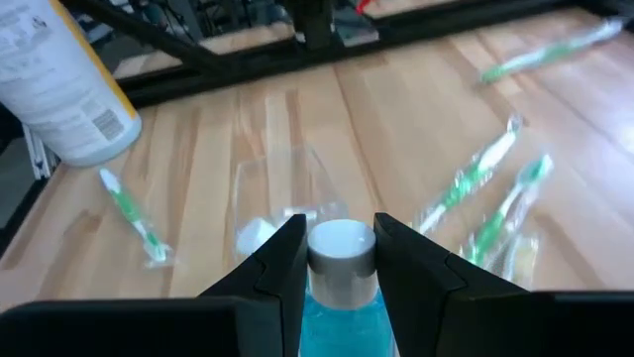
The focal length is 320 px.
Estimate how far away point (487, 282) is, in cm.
6.4
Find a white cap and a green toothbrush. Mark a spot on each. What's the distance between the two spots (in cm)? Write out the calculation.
White cap: at (342, 239), depth ≈ 10.1 cm
Green toothbrush: at (533, 173), depth ≈ 26.0 cm
Difference across the image ≈ 17.1 cm
Depth difference = 26.0 - 10.1 = 15.9 cm
Total distance = sqrt(difference across the image^2 + depth difference^2) = sqrt(17.1^2 + 15.9^2) = 23.3 cm
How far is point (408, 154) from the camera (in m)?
0.31
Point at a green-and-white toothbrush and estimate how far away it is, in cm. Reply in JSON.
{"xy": [157, 249], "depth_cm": 27.5}
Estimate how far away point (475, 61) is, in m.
0.40
